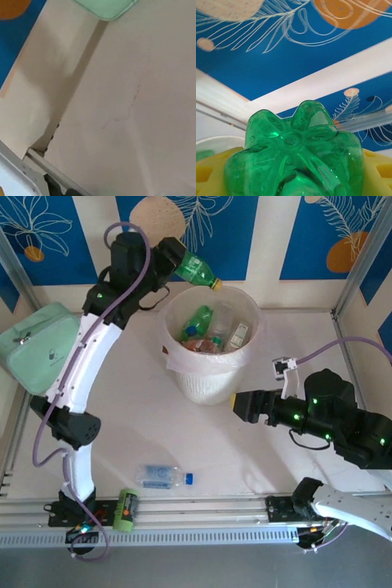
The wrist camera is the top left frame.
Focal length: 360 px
Prompt: Which one is more distant from the lens: the spot at pixel (18, 168) or the spot at pixel (175, 56)? Answer in JSON.
Response: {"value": "spot at pixel (175, 56)"}

Prompt: Estimate the real-world distance between the spot at pixel (175, 56) and the spot at pixel (18, 168). Answer in inches. Answer in JSON.
Response: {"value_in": 12.8}

Prompt: Farther one, the spot at pixel (85, 56) or the spot at pixel (127, 163)? Answer in JSON.
Response: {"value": "spot at pixel (85, 56)"}

Prompt: The spot at pixel (184, 120) vs the spot at pixel (98, 52): is the first one farther from the camera? Answer in JSON.
Response: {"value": false}

Prompt: please estimate depth for the spot at pixel (181, 158)
Answer in inches. Answer in JSON.
Response: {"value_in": 21.1}

